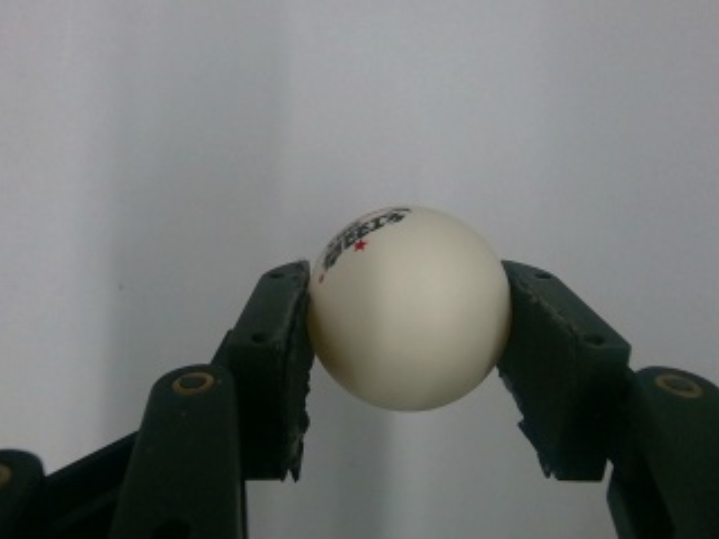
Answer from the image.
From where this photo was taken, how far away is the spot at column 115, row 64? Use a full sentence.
The camera sees the spot at column 115, row 64 at a depth of 0.183 m.
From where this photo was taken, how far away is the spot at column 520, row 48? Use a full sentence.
The camera sees the spot at column 520, row 48 at a depth of 0.171 m.
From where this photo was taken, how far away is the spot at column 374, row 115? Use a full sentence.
The camera sees the spot at column 374, row 115 at a depth of 0.174 m.
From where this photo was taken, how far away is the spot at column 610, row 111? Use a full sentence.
The camera sees the spot at column 610, row 111 at a depth of 0.168 m.
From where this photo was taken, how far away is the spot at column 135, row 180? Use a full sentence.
The camera sees the spot at column 135, row 180 at a depth of 0.180 m.
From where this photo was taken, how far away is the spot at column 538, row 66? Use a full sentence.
The camera sees the spot at column 538, row 66 at a depth of 0.170 m.
